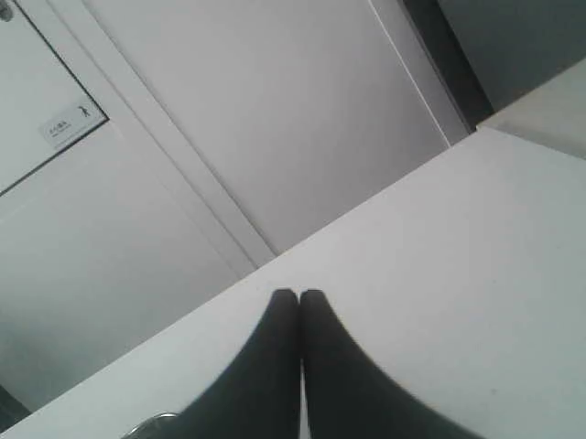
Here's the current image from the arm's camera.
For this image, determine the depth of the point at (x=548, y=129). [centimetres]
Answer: approx. 66.1 cm
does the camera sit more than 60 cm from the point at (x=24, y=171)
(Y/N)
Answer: Y
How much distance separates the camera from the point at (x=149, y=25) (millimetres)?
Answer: approx. 1030 mm
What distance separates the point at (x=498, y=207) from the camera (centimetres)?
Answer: approx. 55.1 cm
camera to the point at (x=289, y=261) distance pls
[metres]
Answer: approx. 0.740 m
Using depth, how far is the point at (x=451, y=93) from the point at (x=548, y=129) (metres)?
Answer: approx. 0.494 m
